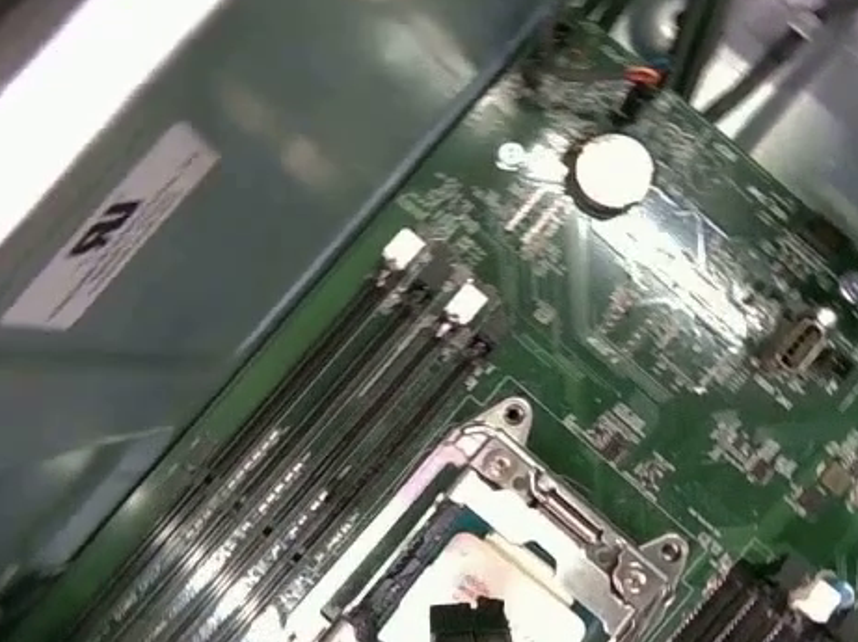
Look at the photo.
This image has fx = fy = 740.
The width across the round coin battery works out to 2 centimeters.
Taking depth into account, the round coin battery at (611, 168) and the green motherboard at (710, 339) are 5 centimeters apart.
